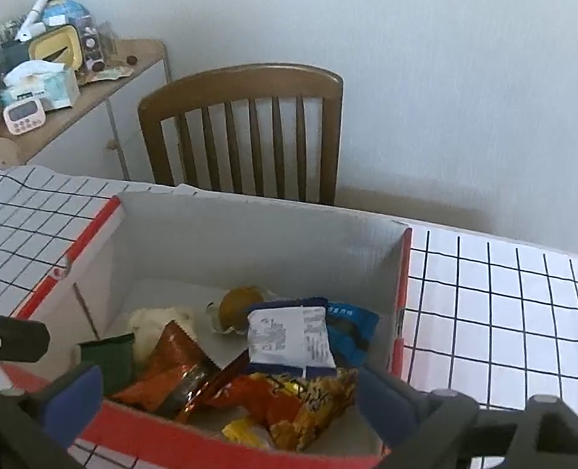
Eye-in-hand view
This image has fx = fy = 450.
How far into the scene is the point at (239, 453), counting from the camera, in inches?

approximately 9.3 inches

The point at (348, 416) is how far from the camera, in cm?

approximately 34.4 centimeters

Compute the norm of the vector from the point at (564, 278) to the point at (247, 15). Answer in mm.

approximately 934 millimeters

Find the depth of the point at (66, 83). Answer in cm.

approximately 82.9 centimeters

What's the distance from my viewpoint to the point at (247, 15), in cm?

approximately 105.8 centimeters

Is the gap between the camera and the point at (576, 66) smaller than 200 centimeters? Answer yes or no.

yes

